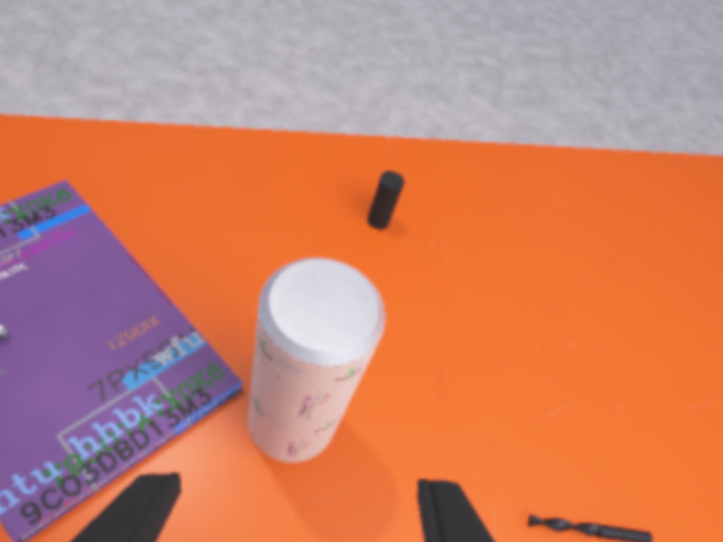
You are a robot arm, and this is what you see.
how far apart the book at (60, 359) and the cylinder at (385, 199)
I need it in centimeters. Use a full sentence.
A string stretched from the book at (60, 359) to the cylinder at (385, 199) would measure 24.2 cm.
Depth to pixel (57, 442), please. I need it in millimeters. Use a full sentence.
The distance between the lens and pixel (57, 442) is 277 mm.
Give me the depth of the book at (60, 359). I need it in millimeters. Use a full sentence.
Seen from the camera, the book at (60, 359) lies at a depth of 305 mm.
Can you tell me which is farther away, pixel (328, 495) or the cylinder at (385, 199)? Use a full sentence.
Of pixel (328, 495) and the cylinder at (385, 199), the more distant from the viewpoint is the cylinder at (385, 199).
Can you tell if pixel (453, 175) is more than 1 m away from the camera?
no
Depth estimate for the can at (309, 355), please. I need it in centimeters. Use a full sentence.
The can at (309, 355) is at a depth of 20.4 cm.
